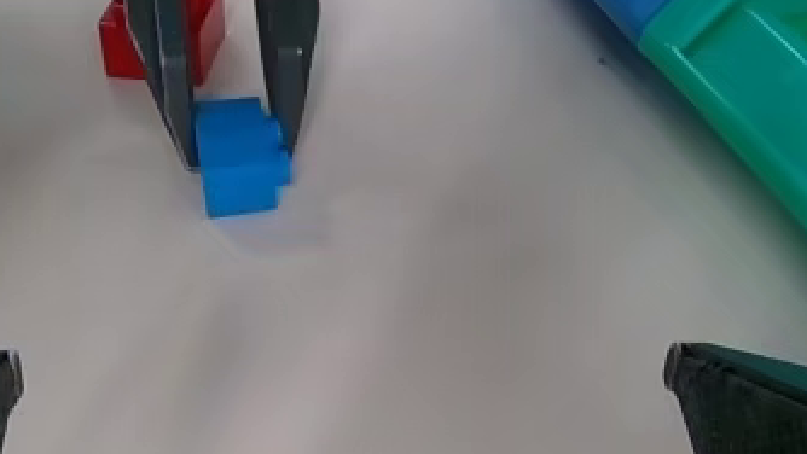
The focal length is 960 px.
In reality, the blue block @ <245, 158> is 0.022 m wide.
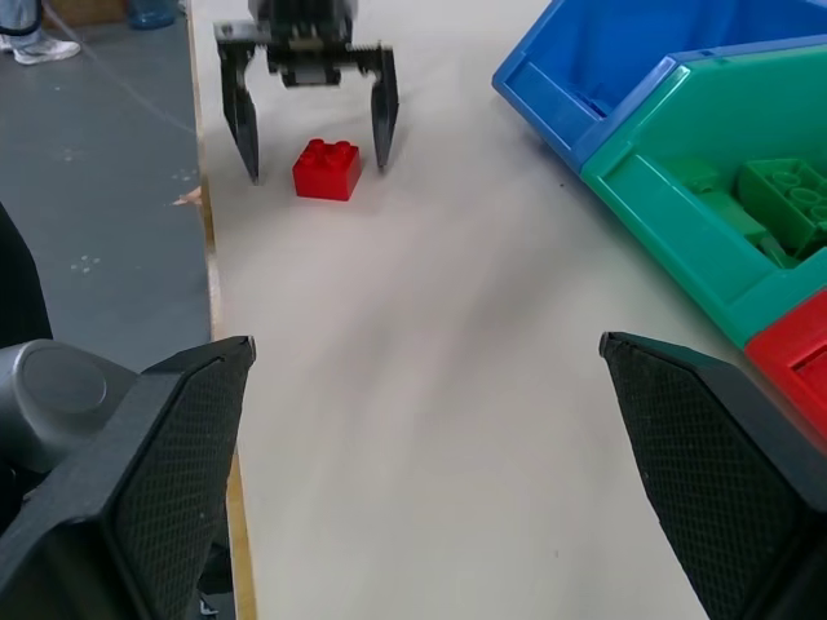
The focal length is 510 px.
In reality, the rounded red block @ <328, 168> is 0.037 m wide.
